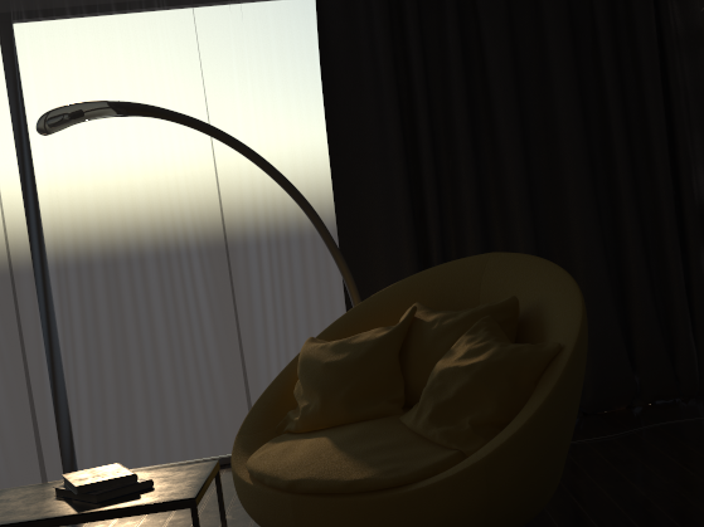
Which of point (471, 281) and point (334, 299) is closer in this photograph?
point (471, 281)

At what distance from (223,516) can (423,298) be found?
1.62 meters

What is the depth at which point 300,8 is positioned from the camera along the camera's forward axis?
237 inches

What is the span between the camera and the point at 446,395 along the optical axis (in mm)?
3663

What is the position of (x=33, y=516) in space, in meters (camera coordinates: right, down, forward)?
(-0.77, 0.61, 2.74)

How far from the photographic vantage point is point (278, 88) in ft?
19.6

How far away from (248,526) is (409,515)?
55.5 inches

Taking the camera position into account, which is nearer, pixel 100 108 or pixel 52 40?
pixel 100 108

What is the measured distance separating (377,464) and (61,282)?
2890 millimetres

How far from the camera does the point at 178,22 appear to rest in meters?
5.92

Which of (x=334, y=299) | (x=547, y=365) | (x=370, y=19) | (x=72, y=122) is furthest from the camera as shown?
(x=334, y=299)

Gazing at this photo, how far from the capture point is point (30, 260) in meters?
5.91

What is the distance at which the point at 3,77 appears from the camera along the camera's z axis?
585cm

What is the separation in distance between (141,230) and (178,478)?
10.1 ft

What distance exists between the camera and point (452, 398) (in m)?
3.64

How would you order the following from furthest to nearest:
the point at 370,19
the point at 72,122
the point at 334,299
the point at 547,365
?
the point at 334,299 > the point at 370,19 > the point at 72,122 > the point at 547,365

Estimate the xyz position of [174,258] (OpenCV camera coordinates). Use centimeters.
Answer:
(-93, -2, 594)

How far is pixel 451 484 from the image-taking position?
3335 mm

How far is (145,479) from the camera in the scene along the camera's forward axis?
9.44 feet

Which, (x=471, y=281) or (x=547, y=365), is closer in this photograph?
(x=547, y=365)

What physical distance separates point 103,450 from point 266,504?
2.31m

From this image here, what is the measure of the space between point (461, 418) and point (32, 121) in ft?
10.5

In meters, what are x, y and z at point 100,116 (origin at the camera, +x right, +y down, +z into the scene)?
(-0.96, -0.56, 4.35)
